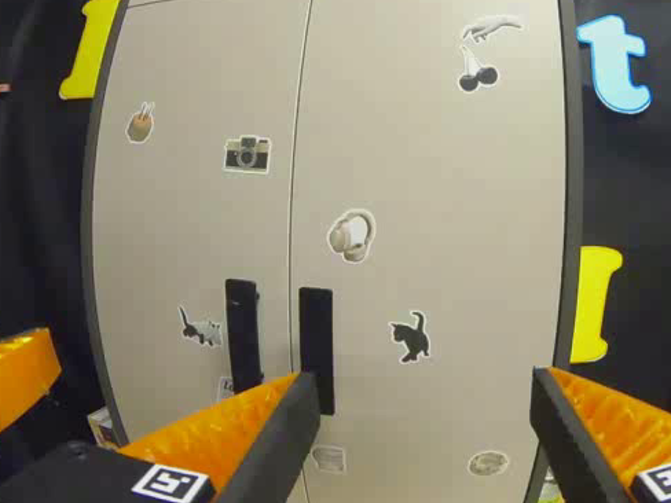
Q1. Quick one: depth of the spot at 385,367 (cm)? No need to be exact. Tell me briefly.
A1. That's 45 cm.

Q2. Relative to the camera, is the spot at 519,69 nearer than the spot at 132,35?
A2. yes

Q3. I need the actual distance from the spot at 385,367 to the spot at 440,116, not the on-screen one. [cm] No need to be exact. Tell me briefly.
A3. ~30 cm

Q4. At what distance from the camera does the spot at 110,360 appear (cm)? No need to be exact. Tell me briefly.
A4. That's 51 cm.

